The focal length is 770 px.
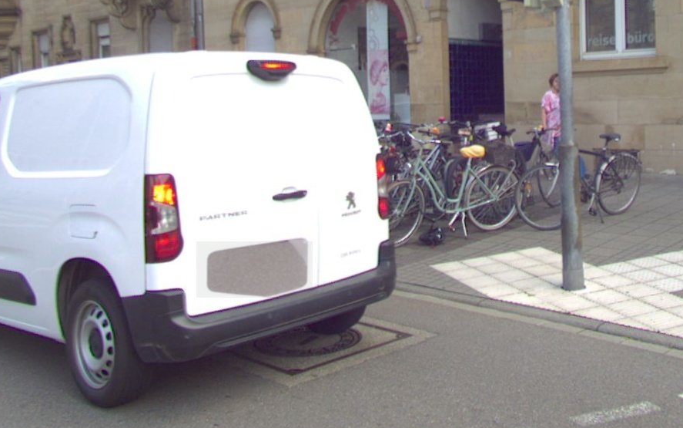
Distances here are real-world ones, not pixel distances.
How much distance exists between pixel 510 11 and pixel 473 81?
220 cm

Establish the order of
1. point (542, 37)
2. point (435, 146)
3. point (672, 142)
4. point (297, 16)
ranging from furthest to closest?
point (297, 16), point (542, 37), point (672, 142), point (435, 146)

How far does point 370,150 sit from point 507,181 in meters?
4.48

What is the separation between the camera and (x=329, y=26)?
1671 centimetres

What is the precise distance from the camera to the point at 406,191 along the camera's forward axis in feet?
13.6

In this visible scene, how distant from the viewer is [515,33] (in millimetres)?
12740

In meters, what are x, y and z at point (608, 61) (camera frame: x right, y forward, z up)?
(4.17, 11.44, 2.28)

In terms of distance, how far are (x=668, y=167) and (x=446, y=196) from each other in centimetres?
800

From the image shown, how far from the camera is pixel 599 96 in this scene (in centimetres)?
1175

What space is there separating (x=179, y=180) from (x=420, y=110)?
4.94 ft

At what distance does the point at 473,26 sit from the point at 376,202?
1153 centimetres

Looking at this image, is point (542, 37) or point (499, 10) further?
point (499, 10)

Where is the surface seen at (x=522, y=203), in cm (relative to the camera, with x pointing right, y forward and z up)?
(196, 818, 10)

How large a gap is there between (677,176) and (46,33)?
2186 cm

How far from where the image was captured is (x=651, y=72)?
36.2 feet

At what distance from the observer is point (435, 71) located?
46.5 feet

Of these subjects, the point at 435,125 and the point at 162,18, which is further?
the point at 162,18

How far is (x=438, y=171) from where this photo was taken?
437 cm

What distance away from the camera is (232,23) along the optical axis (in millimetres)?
18541

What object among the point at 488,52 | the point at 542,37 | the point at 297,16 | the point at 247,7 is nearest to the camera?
the point at 542,37

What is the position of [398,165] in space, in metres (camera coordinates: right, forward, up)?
(0.31, 4.14, 0.26)

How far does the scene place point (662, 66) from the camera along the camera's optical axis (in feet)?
35.7

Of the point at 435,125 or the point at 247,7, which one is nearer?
the point at 435,125
